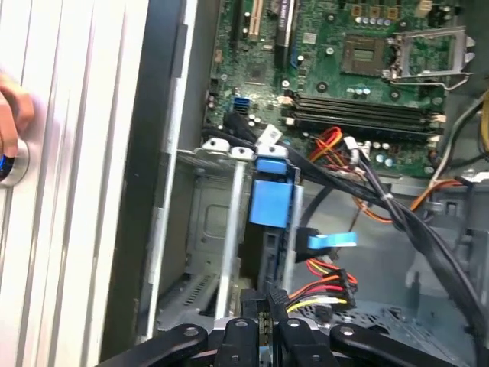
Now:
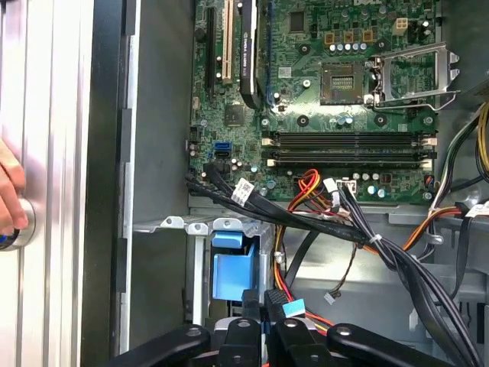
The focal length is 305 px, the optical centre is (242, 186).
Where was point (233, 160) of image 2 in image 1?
[251, 116]
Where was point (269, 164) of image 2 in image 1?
[288, 122]
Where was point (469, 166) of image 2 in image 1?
[468, 147]
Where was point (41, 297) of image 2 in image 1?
[28, 240]
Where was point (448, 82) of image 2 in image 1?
[462, 65]
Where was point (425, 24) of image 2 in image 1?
[447, 9]
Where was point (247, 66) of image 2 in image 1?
[286, 18]
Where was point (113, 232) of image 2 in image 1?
[155, 147]
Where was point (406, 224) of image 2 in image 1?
[406, 195]
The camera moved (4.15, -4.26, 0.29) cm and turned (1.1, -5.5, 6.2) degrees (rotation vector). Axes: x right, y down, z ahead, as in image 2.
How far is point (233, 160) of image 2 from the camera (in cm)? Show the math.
In image 1: (251, 116)
Lens distortion: small
With the camera's turn undone = (251, 116) rotated by (-1.1, 5.5, -6.2) degrees = (273, 120)
Shift in x = 273 - 233 = 40 px
Pixels from centre = 273 - 242 = 31 px
Depth = (focal length * move right - pixels from centre * move ahead) / shift = (305 * 4.15 - 31 * 0.29) / 40 = (1265.75 - 8.99) / 40 = 1256.76 / 40 = 31.4 cm
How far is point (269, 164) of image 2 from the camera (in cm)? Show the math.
In image 1: (288, 122)
Lens distortion: small
With the camera's turn undone = (288, 122) rotated by (-1.1, 5.5, -6.2) degrees = (311, 121)
Shift in y = 121 - 164 = -43 px
Pixels from centre = 121 - 186 = -65 px
Depth = (focal length * move down - pixels from centre * move ahead) / shift = (305 * (-4.26) - (-65) * 0.29) / (-43) = (-1299.3 - (-18.85)) / (-43) = -1280.45 / (-43) = 29.8 cm
